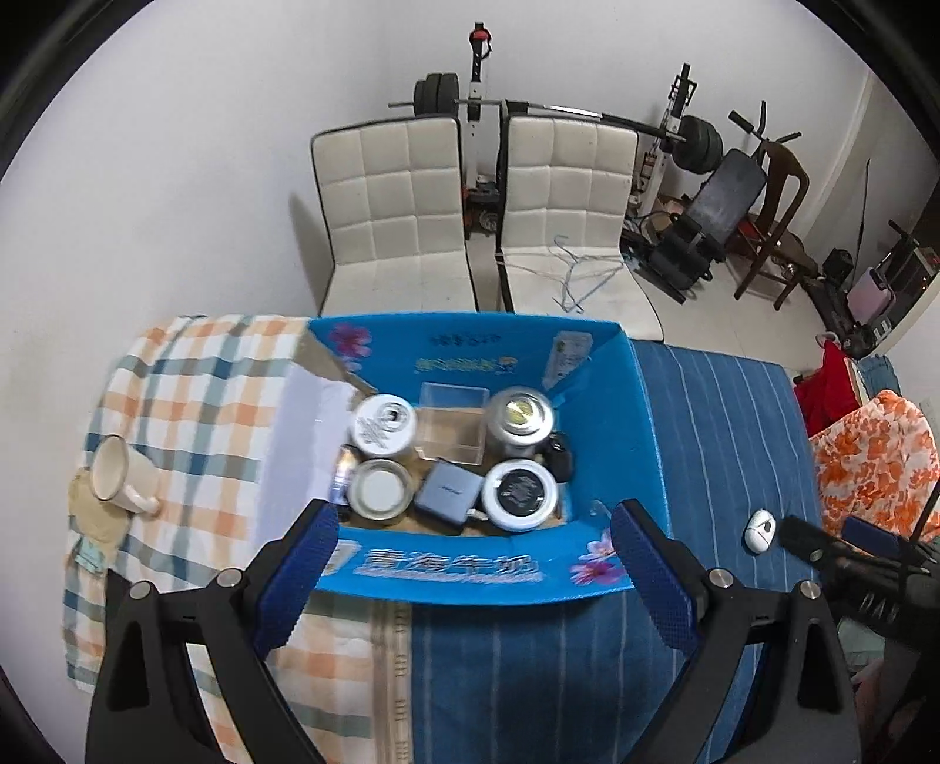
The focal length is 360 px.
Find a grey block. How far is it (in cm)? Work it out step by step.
Pixel: (448, 493)
Opposite edges: (436, 519), (459, 467)
Size in the image = sqrt((459 - 436)**2 + (519 - 467)**2) = 57 px
Actual size ~ 5.6 cm
Depth = focal length * actual size / size in the image = 360 * 5.6 / 57 = 35.4 cm
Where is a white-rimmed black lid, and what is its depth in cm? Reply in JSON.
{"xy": [519, 494], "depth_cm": 34.0}
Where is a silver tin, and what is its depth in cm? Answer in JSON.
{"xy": [520, 419], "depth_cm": 34.9}
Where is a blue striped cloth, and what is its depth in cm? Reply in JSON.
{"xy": [717, 422], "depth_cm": 41.4}
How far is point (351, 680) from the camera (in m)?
0.268
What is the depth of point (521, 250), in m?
1.011
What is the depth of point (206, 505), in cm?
34.4
